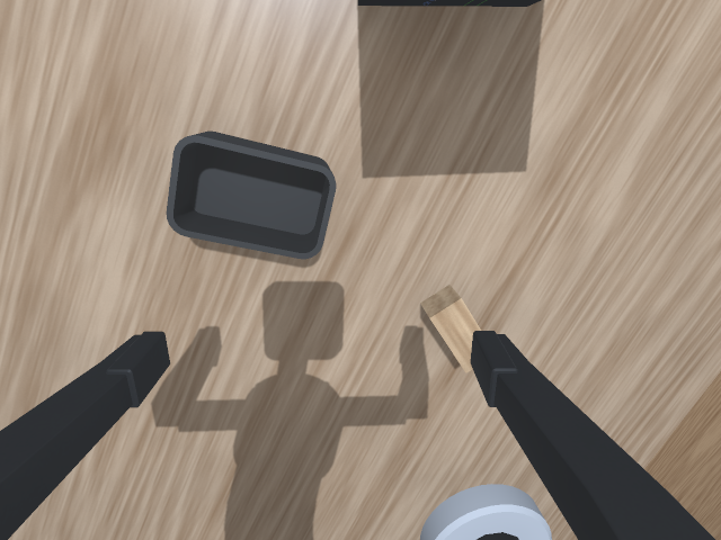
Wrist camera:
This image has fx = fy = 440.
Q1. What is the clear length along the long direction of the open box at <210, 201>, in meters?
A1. 0.061

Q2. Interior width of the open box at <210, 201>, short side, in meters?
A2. 0.037

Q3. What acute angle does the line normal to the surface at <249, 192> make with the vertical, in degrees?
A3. 0

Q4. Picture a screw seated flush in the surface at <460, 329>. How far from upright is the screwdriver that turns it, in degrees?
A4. 0

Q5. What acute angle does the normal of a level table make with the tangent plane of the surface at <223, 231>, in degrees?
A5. 0

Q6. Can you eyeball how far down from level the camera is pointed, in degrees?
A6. 69

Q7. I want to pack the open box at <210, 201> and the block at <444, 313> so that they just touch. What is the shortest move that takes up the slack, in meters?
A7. 0.072

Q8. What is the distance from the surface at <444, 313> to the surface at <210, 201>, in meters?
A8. 0.131

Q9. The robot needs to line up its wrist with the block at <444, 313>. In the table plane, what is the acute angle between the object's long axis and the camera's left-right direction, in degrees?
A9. 57

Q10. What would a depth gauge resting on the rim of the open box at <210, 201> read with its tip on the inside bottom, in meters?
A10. 0.031

